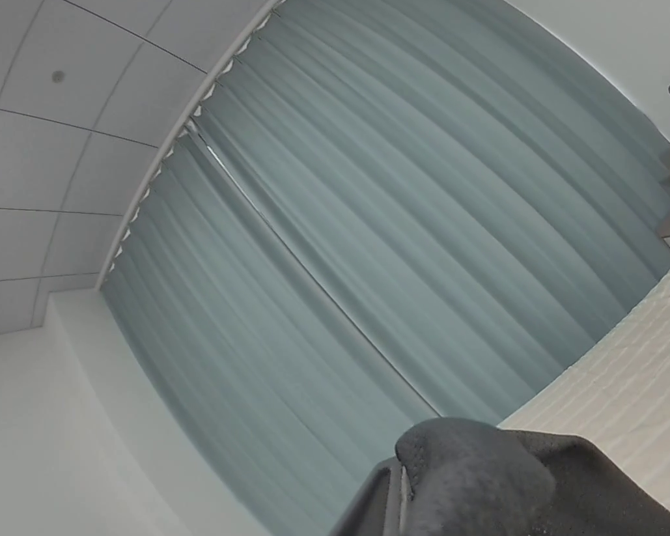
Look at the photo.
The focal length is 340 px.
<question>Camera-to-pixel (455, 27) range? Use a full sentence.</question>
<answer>Looking through the camera, pixel (455, 27) is about 1.42 metres away.</answer>
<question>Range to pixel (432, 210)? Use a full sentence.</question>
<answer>Judging by eye, pixel (432, 210) is 1.50 metres from the camera.</answer>
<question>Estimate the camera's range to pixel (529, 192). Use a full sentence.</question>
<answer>The distance between the lens and pixel (529, 192) is 1.30 metres.</answer>
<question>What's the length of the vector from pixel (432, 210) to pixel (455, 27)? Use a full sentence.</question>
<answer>Taking depth into account, pixel (432, 210) and pixel (455, 27) are 0.98 metres apart.</answer>
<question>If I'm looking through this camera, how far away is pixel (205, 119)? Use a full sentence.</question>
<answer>The photo places pixel (205, 119) at a depth of 2.15 metres.</answer>
